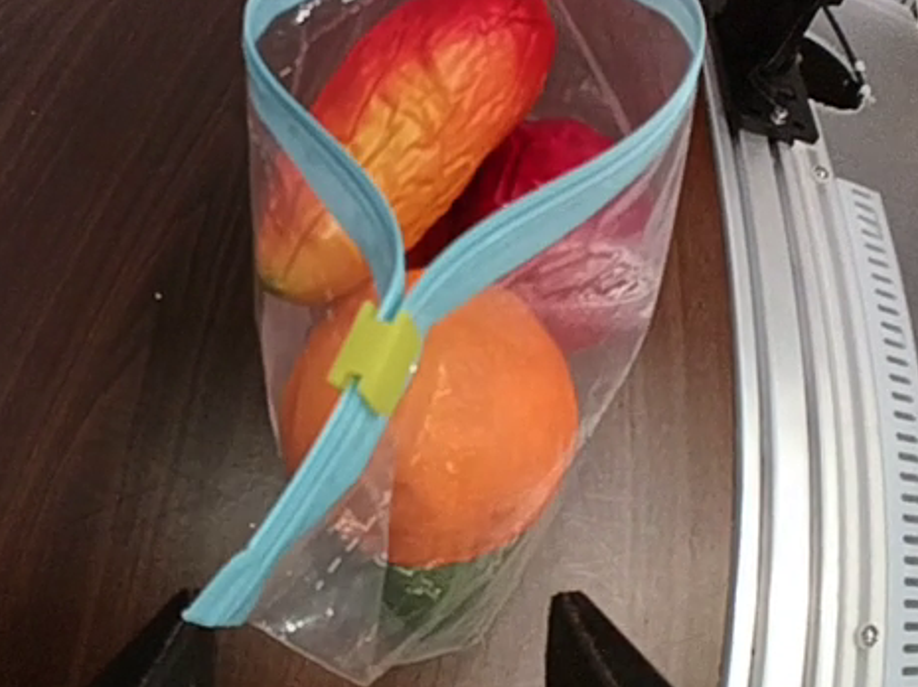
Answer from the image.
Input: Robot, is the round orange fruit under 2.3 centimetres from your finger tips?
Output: Nope.
